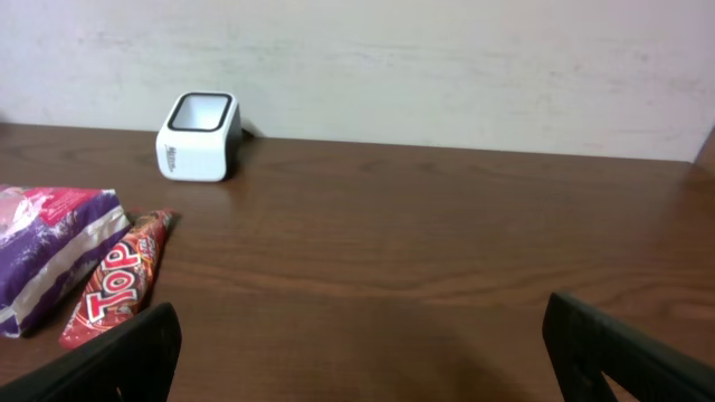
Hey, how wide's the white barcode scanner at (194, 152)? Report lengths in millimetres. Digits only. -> 91
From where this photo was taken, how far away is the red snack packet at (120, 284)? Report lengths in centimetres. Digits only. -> 29.4
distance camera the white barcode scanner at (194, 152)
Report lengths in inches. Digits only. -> 17.9
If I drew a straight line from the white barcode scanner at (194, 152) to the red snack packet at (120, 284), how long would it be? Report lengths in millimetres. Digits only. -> 205
